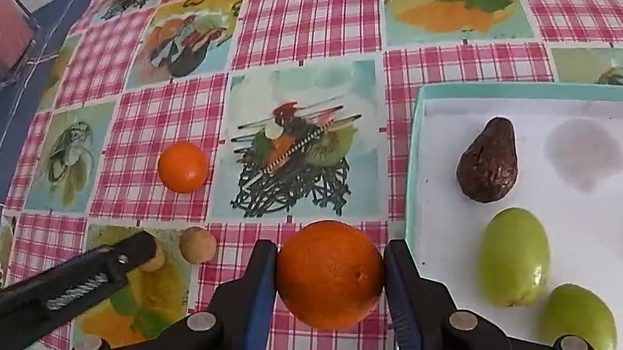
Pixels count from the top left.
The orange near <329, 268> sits 4.1 in from the camera.
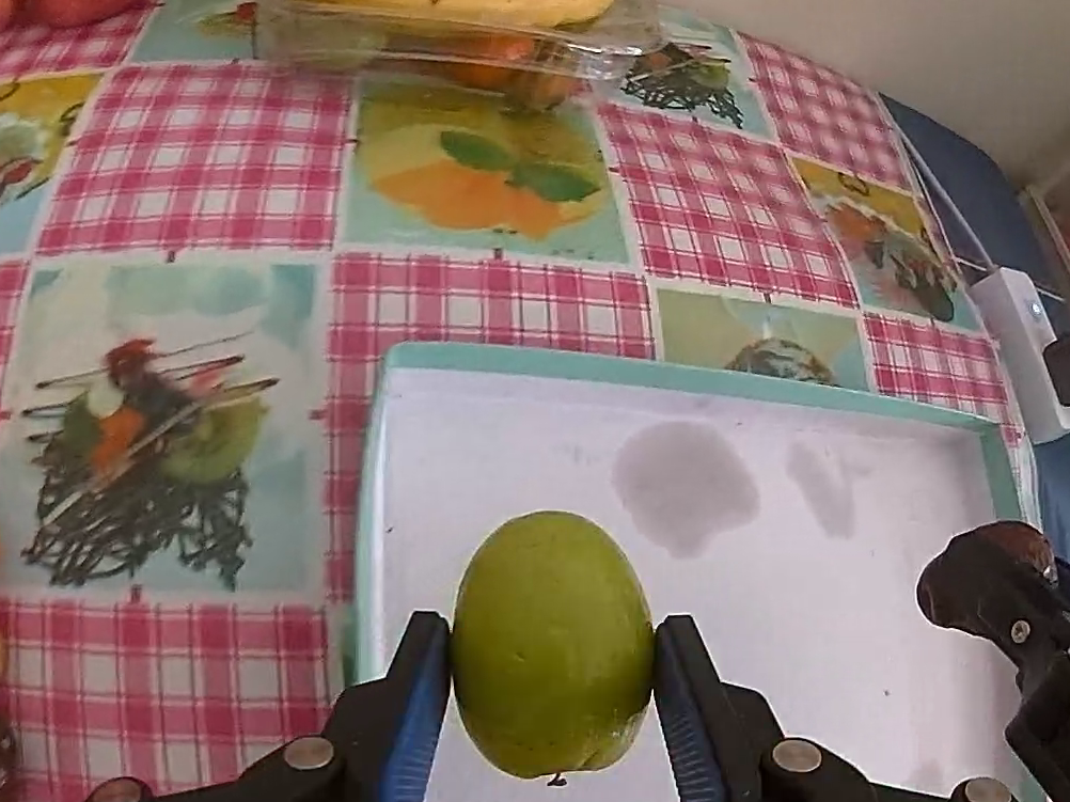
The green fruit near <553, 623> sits 4.0 in from the camera.
